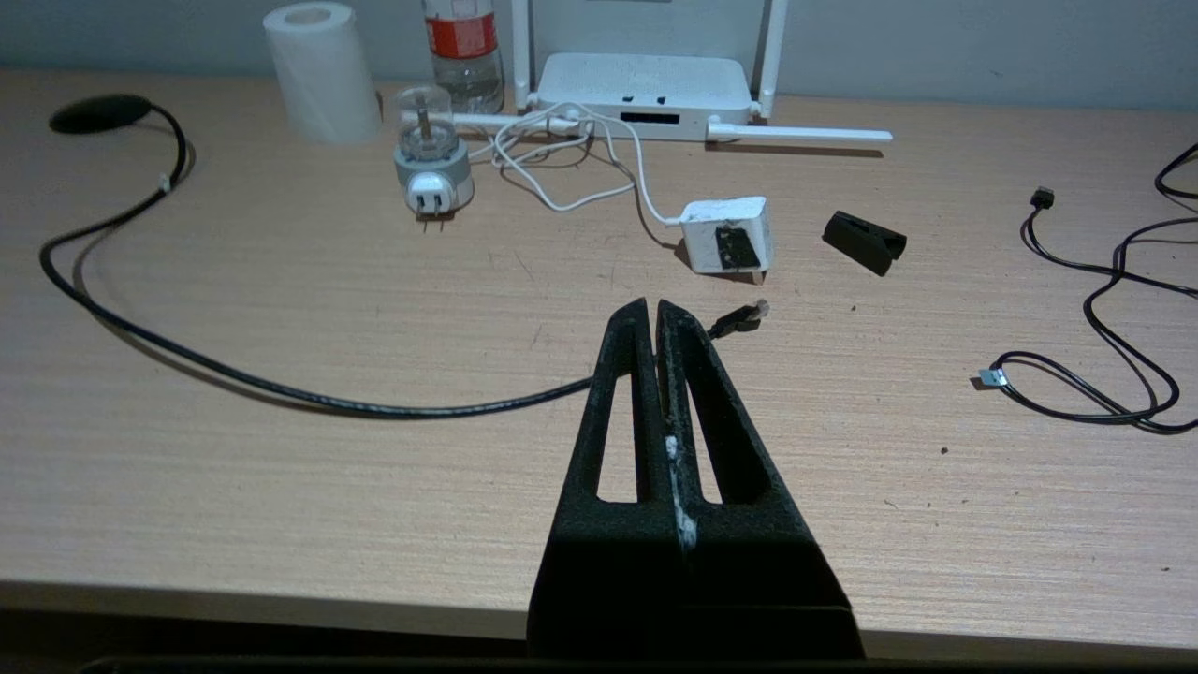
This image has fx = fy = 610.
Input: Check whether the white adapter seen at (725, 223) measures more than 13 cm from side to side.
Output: Nope.
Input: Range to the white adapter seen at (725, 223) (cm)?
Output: Close to 41.7 cm.
